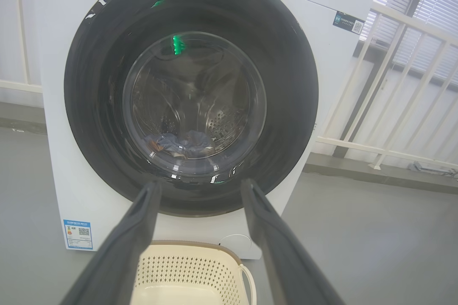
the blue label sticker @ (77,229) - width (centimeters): 7.0
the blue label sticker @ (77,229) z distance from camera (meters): 0.536
